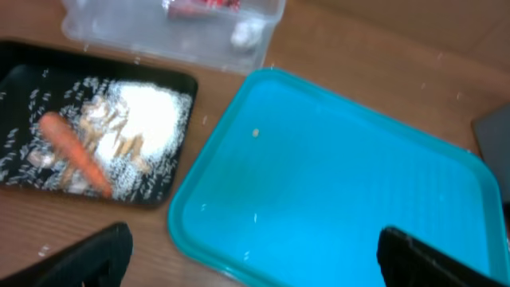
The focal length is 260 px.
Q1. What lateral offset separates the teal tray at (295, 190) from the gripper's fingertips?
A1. 51mm right

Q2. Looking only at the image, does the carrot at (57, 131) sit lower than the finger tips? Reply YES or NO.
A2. NO

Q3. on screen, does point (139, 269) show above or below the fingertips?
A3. below

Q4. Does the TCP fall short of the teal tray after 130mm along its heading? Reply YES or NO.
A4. YES

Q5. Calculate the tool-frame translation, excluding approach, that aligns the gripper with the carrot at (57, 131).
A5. 219mm left and 40mm down

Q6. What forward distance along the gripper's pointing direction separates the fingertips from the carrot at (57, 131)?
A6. 189mm

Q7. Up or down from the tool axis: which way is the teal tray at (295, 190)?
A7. down

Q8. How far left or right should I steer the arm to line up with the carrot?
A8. 219mm left

